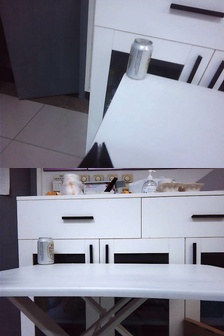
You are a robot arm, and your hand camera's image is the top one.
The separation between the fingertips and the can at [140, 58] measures 389 mm.
